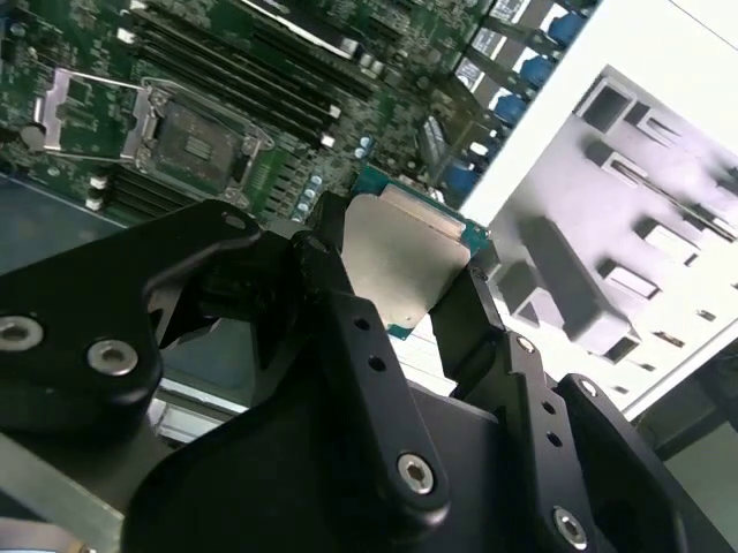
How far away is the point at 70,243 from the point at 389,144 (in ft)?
0.830

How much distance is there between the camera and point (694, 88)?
13.30 inches

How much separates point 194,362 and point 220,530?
18.37 inches

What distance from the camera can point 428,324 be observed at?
1.526 feet

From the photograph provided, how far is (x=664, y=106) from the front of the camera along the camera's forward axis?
1.117 ft

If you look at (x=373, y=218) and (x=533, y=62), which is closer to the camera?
(x=373, y=218)

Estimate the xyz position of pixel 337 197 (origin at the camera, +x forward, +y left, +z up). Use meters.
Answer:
(0.139, 0.009, 0.023)

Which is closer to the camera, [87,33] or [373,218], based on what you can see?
[373,218]

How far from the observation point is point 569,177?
37.4cm

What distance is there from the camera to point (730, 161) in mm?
363

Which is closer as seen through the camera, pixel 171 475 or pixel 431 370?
pixel 171 475

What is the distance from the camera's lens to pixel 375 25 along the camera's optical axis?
11.89 inches

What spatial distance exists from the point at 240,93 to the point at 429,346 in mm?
301

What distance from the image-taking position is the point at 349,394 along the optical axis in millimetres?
70

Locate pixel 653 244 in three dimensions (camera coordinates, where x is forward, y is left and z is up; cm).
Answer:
(39.0, -24.6, 2.5)

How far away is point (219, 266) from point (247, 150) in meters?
0.277

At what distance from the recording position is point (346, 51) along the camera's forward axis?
0.835 feet

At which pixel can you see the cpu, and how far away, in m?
(407, 259), 0.144 m
